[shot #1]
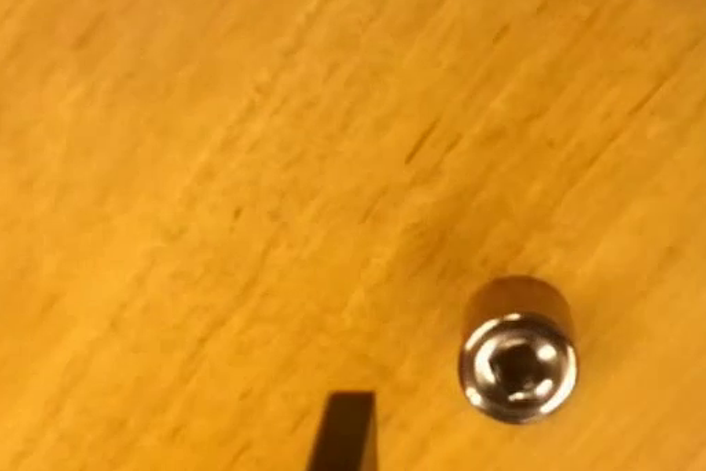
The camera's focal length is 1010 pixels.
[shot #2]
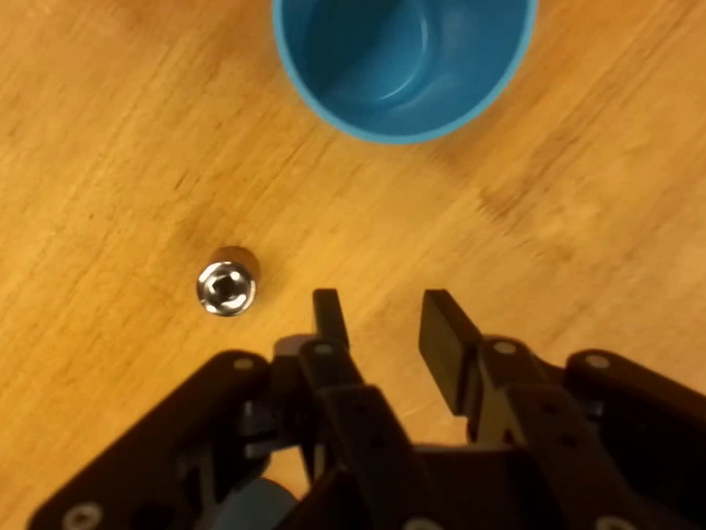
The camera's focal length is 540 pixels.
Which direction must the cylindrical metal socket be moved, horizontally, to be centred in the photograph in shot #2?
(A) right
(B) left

(A)

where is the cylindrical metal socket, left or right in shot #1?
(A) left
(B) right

(B)

